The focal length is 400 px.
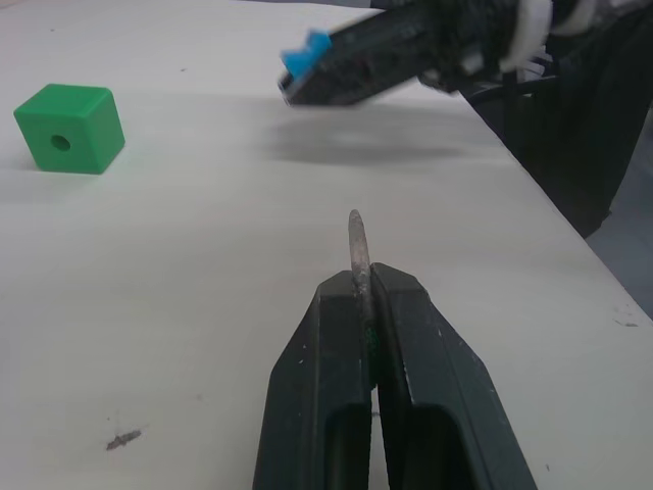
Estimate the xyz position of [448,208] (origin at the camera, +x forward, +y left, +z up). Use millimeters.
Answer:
(180, -55, 16)

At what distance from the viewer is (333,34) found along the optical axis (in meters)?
0.18

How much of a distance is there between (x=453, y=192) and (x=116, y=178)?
0.505 feet

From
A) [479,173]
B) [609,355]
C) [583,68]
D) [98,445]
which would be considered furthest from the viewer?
[583,68]

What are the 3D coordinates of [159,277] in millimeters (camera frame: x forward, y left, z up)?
(134, 56, -11)

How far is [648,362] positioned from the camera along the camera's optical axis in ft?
0.41

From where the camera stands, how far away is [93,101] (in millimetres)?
171

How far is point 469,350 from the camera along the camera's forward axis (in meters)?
0.07

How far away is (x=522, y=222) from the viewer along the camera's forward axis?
177mm

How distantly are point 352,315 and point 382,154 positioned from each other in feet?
0.51

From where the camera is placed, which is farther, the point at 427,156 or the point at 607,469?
the point at 427,156

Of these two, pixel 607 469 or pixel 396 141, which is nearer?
pixel 607 469

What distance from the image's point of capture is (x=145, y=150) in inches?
7.79

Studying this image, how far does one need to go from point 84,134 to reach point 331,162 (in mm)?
110

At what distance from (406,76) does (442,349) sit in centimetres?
14.7

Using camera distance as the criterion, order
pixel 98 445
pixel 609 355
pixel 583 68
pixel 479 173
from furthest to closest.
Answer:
pixel 583 68
pixel 479 173
pixel 609 355
pixel 98 445

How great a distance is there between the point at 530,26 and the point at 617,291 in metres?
0.11

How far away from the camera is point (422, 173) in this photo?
0.20 m

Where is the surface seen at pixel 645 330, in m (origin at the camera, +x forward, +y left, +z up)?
(0.134, -0.108, -0.029)

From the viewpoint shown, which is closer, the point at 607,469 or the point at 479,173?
the point at 607,469

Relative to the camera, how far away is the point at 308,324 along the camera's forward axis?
0.08m

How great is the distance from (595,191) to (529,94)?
0.27 meters

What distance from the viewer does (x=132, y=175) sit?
0.591ft
